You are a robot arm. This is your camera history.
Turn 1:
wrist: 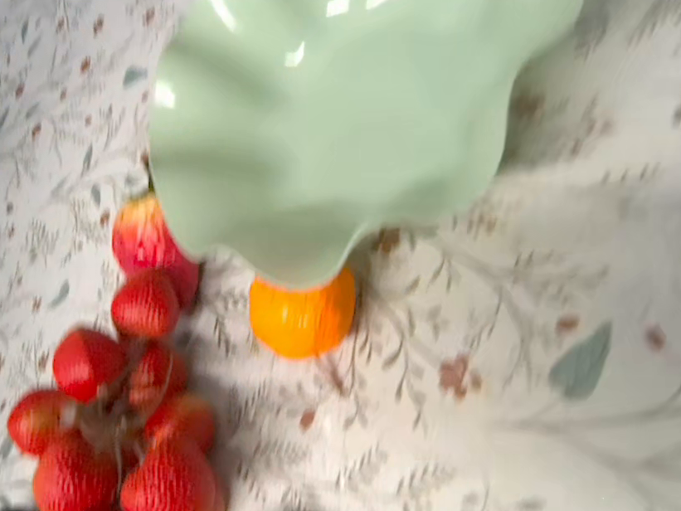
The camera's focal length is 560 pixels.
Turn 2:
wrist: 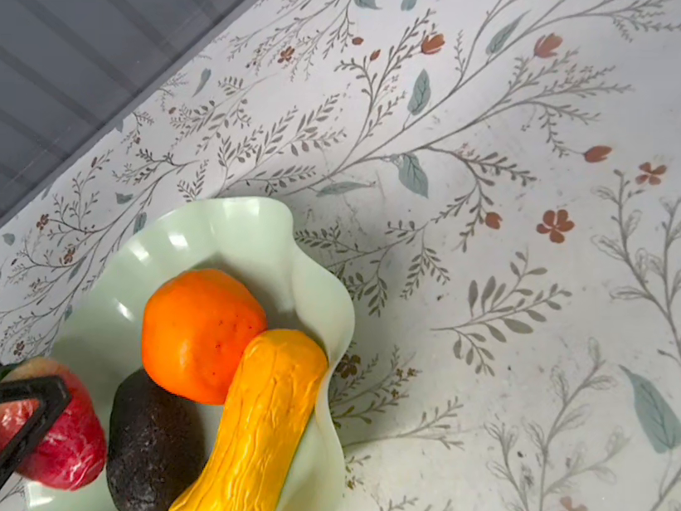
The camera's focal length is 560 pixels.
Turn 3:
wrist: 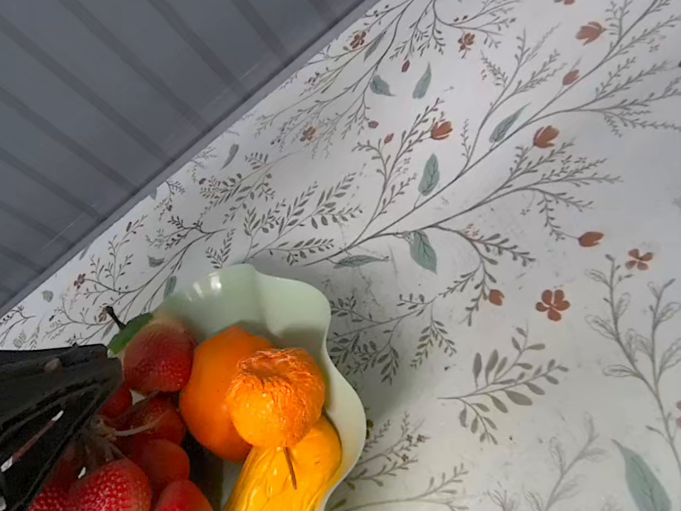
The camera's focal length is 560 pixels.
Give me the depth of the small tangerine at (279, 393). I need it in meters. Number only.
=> 0.27
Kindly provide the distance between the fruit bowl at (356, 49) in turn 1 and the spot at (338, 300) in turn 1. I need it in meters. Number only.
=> 0.15
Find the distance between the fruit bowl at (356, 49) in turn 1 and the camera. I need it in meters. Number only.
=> 0.33
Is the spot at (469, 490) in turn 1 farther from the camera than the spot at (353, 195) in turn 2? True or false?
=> False
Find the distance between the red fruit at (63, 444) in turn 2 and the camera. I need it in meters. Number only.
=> 0.28
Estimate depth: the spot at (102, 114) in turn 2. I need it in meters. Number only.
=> 0.58
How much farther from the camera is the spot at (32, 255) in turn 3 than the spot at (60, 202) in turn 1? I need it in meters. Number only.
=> 0.21
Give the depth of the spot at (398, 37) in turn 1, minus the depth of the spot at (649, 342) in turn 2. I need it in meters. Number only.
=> 0.08
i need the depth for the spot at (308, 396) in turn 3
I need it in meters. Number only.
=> 0.27
